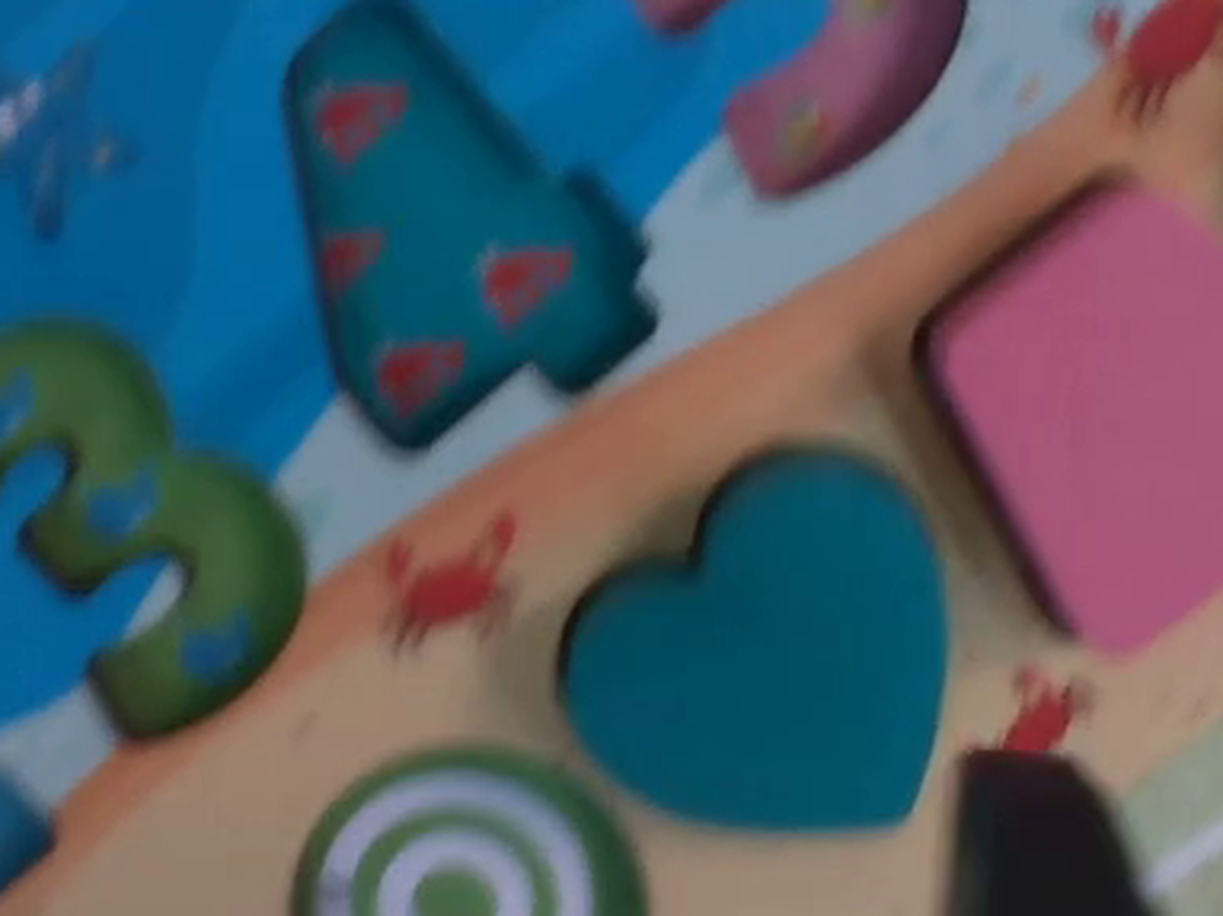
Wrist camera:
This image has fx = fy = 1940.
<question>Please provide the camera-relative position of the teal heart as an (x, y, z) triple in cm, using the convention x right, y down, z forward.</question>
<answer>(1.2, 1.4, 18.0)</answer>
